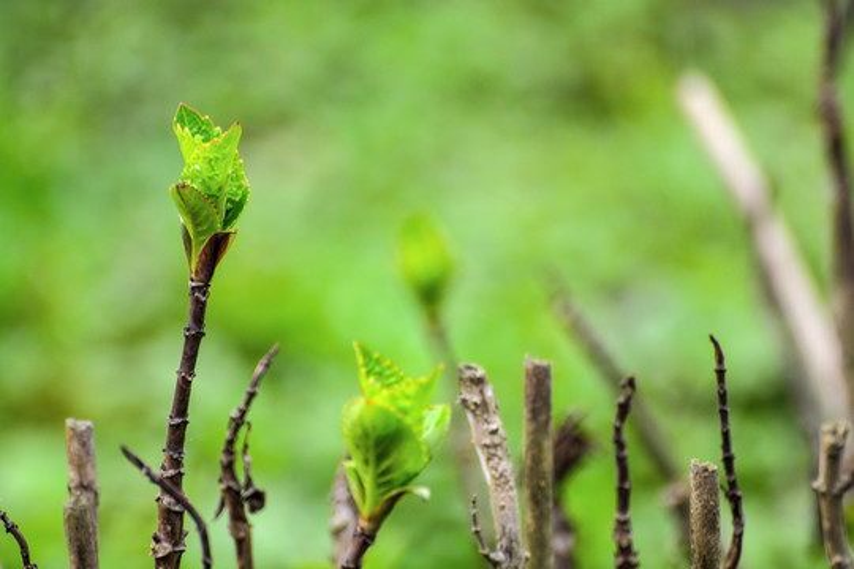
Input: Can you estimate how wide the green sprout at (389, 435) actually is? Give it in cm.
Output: Probably around 2.8 centimetres.
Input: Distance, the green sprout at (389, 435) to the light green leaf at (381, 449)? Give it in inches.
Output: Roughly 0.2 inches.
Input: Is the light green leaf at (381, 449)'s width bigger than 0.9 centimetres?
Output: yes
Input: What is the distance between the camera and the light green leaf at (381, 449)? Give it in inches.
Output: I'd estimate 14.8 inches.
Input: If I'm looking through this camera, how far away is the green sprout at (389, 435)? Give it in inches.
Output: I'd say 14.7 inches.
